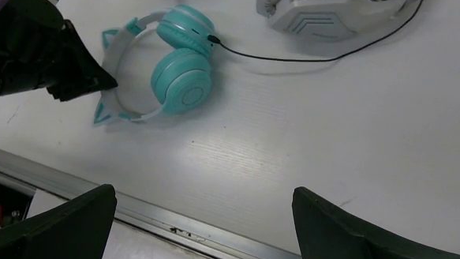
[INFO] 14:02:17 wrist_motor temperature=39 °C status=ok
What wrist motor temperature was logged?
39 °C
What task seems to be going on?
Handling headphones on a table
How deep is the ear cup at pixel (180, 76) relative to the fingertips, in the gripper's pointing direction in centimeters? A rough figure will do.
Approximately 25 cm
How far do I shift left or right to line up with the ear cup at pixel (180, 76) in centimeters? A rough figure will do.
Left by 4 cm
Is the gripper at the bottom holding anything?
No, its open jaws are empty.
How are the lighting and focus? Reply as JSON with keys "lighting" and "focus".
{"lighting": "dim", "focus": "slightly soft"}
